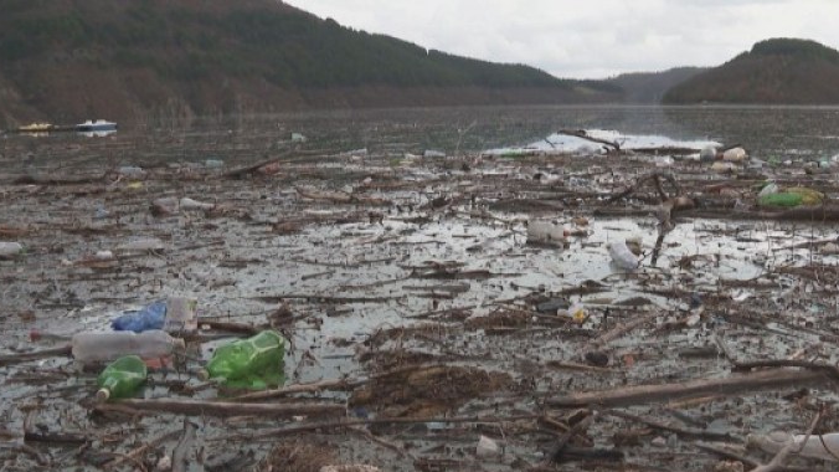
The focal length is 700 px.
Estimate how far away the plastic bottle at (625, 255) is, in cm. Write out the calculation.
Opposite edges: (609, 243), (634, 271)
Real size ≈ 33.1 cm
Size in pixels = √((634 − 609)² + (271 − 243)²) = 38 px
Distance = focal length × real size ÷ size in pixels = 700 × 33.1 ÷ 38 = 609.7 cm
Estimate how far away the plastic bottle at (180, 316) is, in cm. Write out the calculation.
Opposite edges: (181, 296), (181, 332)
Real size ≈ 22.5 cm
Size in pixels = 332 − 296 = 36 px
Distance = focal length × real size ÷ size in pixels = 700 × 22.5 ÷ 36 = 437.5 cm
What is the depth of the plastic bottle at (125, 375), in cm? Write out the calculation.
Opposite edges: (98, 378), (147, 378)
Real size ≈ 24.8 cm
Size in pixels = 147 − 98 = 49 px
Distance = focal length × real size ÷ size in pixels = 700 × 24.8 ÷ 49 = 354.3 cm
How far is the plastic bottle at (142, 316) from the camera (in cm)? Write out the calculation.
Opposite edges: (111, 328), (167, 309)
Real size ≈ 35.5 cm
Size in pixels = √((167 − 111)² + (328 − 309)²) = 59 px
Distance = focal length × real size ÷ size in pixels = 700 × 35.5 ÷ 59 = 421.2 cm
